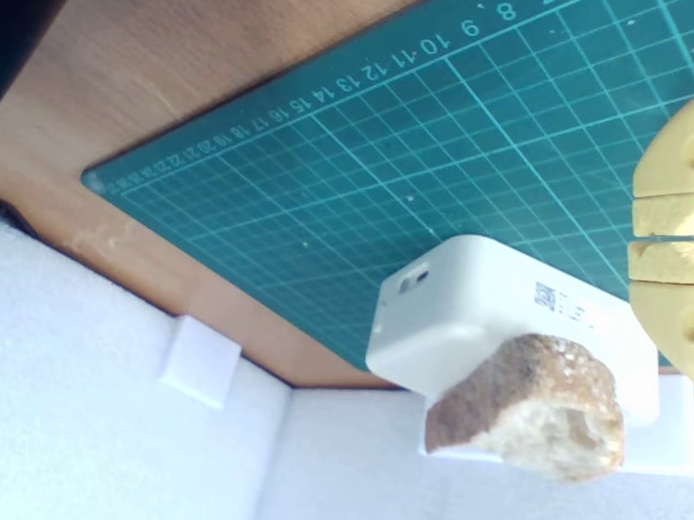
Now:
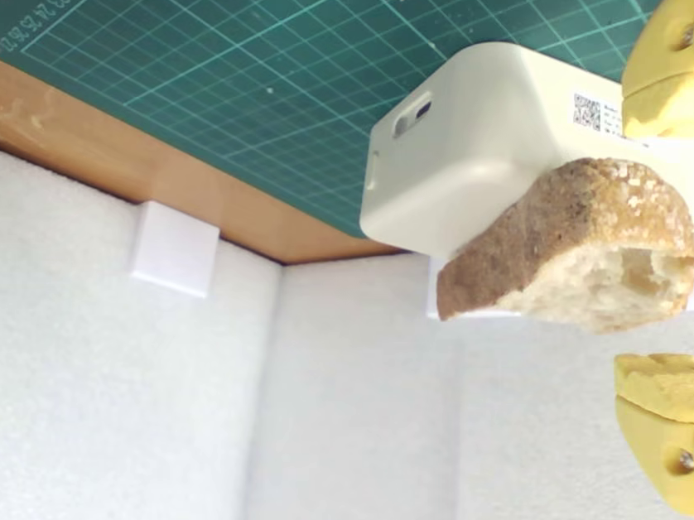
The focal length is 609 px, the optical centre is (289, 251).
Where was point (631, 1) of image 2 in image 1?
[574, 222]
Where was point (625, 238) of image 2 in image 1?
[560, 399]
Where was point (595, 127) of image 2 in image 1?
[551, 308]
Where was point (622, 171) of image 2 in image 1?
[561, 347]
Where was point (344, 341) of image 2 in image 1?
[342, 467]
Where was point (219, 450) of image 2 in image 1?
out of view
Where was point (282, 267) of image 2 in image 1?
[292, 389]
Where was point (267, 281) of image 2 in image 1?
[276, 400]
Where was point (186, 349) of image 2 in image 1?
[197, 456]
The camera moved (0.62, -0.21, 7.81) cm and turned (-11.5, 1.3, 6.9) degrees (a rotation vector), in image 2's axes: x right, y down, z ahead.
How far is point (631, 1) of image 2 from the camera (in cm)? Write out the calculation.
In image 1: (574, 222)
Lens distortion: small
With the camera's turn undone = (574, 222) rotated by (11.5, -1.3, -6.9) degrees = (554, 63)
Parallax in x = 554 - 631 = -77 px
Pixels from centre = 554 - 289 = 265 px
Depth = (focal length * move right - pixels from centre * move ahead) / parallax = (609 * 0.62 - 265 * 7.81) / (-77) = (377.58 - 2069.65) / (-77) = -1692.07 / (-77) = 22.0 cm
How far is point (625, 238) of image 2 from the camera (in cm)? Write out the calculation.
In image 1: (560, 399)
Lens distortion: small
With the camera's turn undone = (560, 399) rotated by (11.5, -1.3, -6.9) degrees = (546, 242)
Parallax in x = 546 - 625 = -79 px
Pixels from centre = 546 - 289 = 257 px
Depth = (focal length * move right - pixels from centre * move ahead) / parallax = (609 * 0.62 - 257 * 7.81) / (-79) = (377.58 - 2007.17) / (-79) = -1629.59 / (-79) = 20.6 cm
